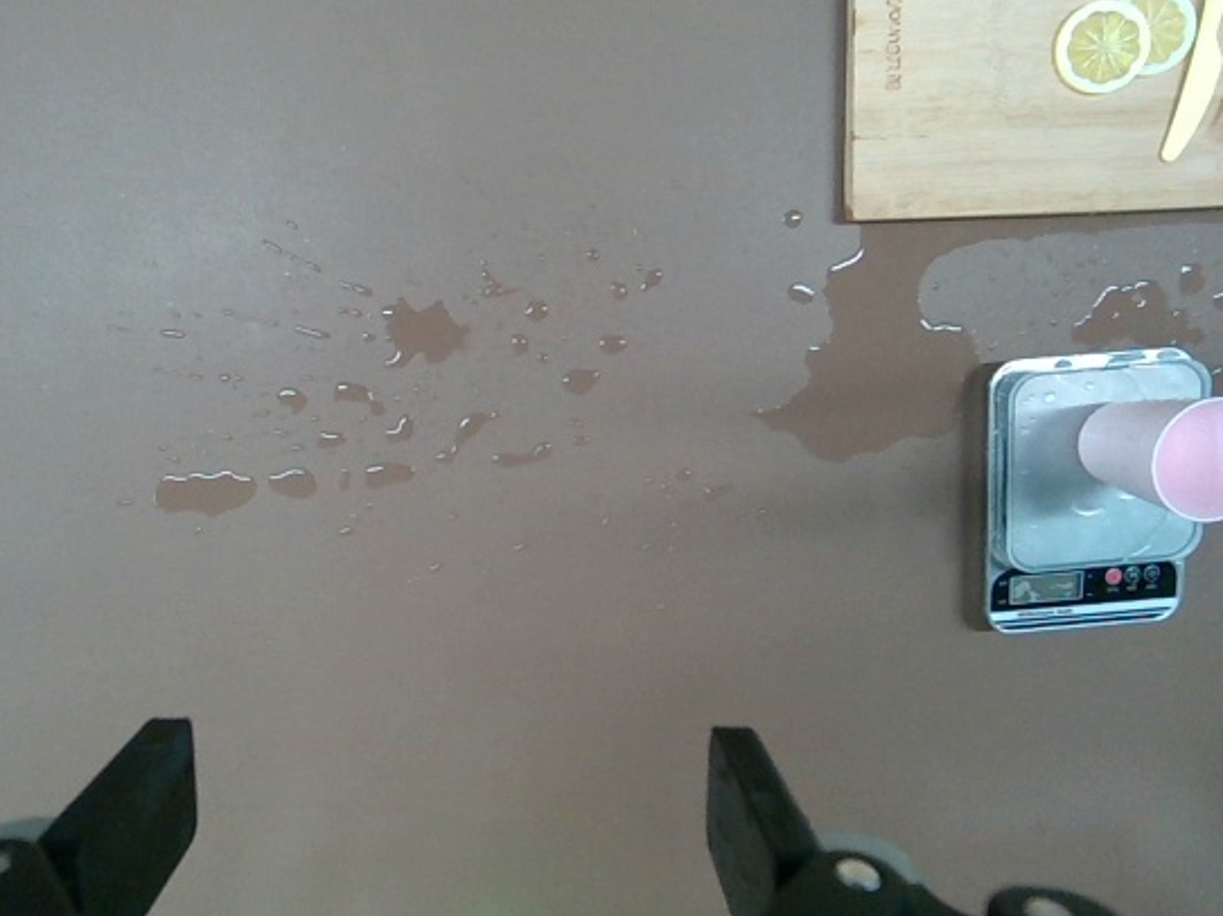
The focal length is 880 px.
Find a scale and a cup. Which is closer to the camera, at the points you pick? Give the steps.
Scale: at (1084, 553), depth ≈ 61.7 cm
Cup: at (1149, 447), depth ≈ 52.2 cm
Compare the depths: 52.2 < 61.7
Closer: cup
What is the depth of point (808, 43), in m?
0.589
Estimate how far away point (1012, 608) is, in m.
0.638
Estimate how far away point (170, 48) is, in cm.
58.1
